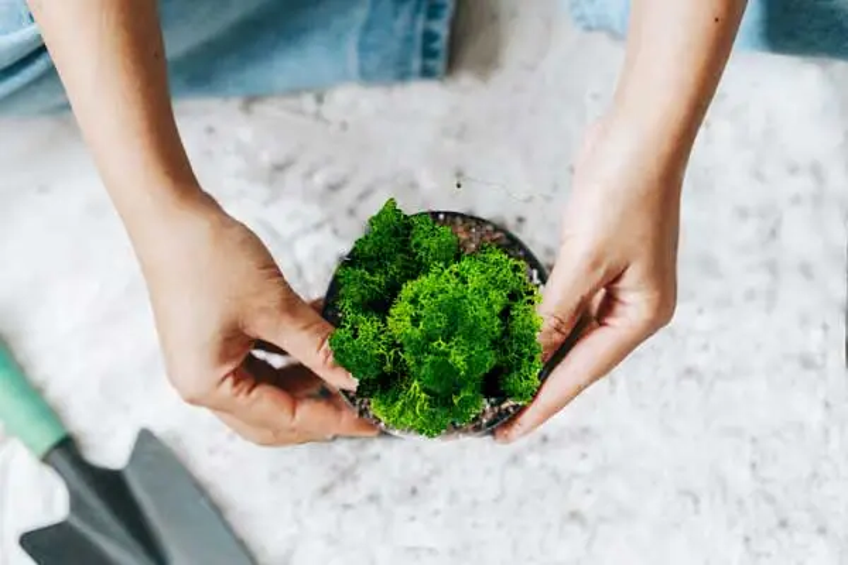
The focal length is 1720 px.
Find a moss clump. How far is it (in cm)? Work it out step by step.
Location: (434, 325)
Edge pixels: (361, 238), (519, 401)
Size in pixels = √((519 − 361)² + (401 − 238)²) = 227 px
Real size ≈ 9.1 cm
Distance = focal length × real size ÷ size in pixels = 1720 × 9.1 ÷ 227 = 69.0 cm
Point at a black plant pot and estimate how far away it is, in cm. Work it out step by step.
Location: (467, 243)
Edge pixels: (416, 435), (486, 221)
Size in pixels = √((486 − 416)² + (435 − 221)²) = 225 px
Real size ≈ 11.9 cm
Distance = focal length × real size ÷ size in pixels = 1720 × 11.9 ÷ 225 = 91.0 cm
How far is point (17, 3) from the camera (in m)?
0.902
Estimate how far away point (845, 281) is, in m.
1.069
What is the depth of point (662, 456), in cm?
105.1
